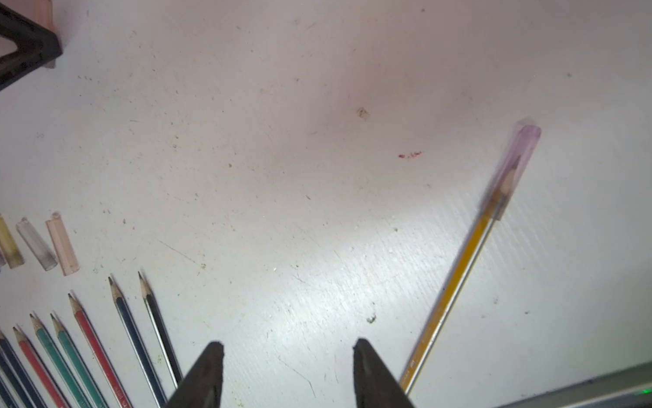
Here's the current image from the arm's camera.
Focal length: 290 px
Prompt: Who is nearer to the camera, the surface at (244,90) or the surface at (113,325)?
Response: the surface at (244,90)

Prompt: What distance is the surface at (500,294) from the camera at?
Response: about 190 mm

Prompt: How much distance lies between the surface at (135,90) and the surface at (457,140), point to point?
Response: about 224 mm

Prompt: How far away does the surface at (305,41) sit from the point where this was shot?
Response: about 180 mm

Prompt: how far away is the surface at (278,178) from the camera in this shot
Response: about 197 mm

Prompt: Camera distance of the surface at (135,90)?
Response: about 201 mm

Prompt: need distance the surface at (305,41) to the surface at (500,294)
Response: about 185 mm

